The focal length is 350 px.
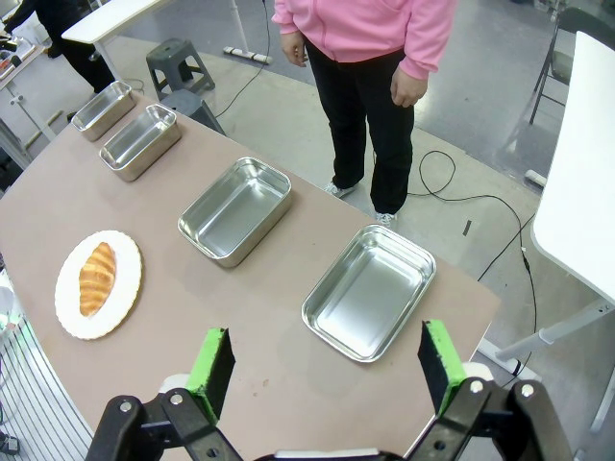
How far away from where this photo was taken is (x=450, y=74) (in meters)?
2.066

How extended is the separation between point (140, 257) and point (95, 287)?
0.104 metres

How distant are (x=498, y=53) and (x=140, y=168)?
269.2cm

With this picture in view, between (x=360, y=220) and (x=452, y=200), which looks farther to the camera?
(x=452, y=200)

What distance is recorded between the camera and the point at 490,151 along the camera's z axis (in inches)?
67.30

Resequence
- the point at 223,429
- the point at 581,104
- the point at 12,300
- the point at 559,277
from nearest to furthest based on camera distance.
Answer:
1. the point at 223,429
2. the point at 12,300
3. the point at 581,104
4. the point at 559,277

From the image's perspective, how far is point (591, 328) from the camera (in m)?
1.153

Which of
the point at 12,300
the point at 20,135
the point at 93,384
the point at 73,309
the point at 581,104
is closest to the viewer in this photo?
the point at 93,384

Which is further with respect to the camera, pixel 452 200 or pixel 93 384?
pixel 452 200

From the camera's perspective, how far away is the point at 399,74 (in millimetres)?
748

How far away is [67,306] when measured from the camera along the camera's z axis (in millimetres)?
556

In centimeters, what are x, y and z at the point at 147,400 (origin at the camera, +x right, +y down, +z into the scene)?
(-25.5, 25.9, 46.9)

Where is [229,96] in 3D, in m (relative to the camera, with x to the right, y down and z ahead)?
(-0.548, -0.977, 2.232)

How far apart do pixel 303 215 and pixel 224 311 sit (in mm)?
210

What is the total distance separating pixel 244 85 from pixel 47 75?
2873mm

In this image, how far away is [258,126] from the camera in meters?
2.037

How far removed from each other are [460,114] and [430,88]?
0.950ft

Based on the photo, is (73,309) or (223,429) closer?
(223,429)

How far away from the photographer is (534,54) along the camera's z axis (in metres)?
2.137

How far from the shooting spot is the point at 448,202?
1594mm

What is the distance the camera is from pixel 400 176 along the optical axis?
4.289 ft

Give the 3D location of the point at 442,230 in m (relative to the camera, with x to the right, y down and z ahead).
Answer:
(0.620, -0.030, 1.524)

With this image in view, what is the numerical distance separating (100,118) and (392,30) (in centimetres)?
75.9
